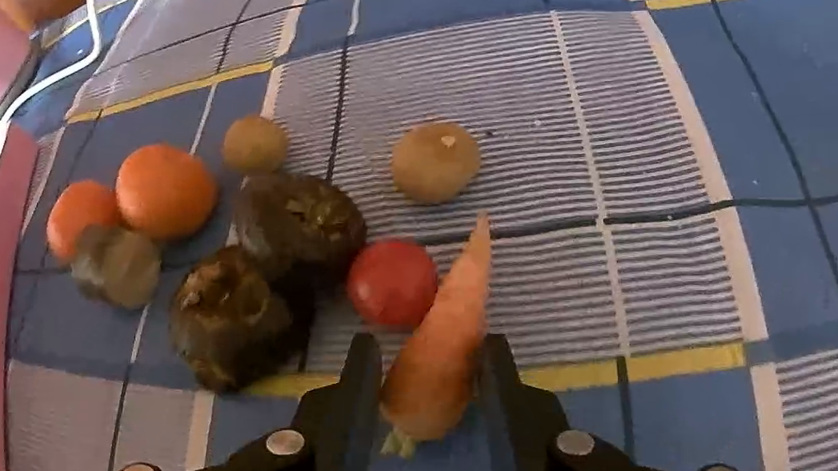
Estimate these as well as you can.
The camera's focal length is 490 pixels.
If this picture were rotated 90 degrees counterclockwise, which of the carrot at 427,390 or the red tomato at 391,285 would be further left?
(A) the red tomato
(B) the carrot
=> (A)
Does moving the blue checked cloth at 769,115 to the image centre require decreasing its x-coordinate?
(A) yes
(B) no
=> (A)
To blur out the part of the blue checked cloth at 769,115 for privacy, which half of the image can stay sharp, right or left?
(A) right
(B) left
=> (B)
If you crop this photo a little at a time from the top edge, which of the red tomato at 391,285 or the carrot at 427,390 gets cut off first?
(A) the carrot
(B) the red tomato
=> (B)
